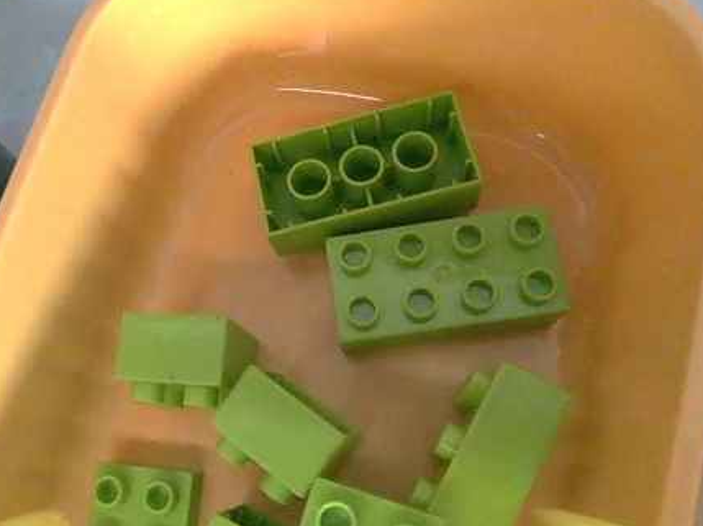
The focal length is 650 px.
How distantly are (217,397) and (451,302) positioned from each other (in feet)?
0.23

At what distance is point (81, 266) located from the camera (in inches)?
7.10

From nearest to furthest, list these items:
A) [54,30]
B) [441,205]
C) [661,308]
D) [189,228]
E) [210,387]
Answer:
1. [661,308]
2. [210,387]
3. [441,205]
4. [189,228]
5. [54,30]

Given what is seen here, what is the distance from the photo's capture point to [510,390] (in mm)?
162

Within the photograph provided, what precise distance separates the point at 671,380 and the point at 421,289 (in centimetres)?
6.6

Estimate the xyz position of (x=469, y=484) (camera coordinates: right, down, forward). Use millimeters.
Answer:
(28, 53, 155)

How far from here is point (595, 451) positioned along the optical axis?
0.16 m

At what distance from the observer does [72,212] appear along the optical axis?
173 millimetres

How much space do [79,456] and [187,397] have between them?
5.1 centimetres

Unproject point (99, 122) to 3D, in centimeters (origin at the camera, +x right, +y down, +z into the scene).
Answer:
(-7.0, -3.9, 17.6)

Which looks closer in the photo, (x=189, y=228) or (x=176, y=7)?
(x=176, y=7)

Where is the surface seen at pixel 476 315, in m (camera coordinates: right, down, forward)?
(0.034, 0.015, 0.179)

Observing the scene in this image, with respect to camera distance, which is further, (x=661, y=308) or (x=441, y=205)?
(x=441, y=205)

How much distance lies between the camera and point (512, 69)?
19.2 centimetres

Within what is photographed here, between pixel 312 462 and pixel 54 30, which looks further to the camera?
pixel 54 30

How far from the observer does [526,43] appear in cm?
18.3

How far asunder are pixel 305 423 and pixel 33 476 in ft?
0.28

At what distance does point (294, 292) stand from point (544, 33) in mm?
102

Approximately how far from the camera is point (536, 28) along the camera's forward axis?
0.18 m

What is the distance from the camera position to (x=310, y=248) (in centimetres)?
19.9

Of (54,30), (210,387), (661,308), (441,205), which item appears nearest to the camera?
(661,308)

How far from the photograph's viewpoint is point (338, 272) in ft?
0.61

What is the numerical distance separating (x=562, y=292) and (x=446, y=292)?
0.102 feet
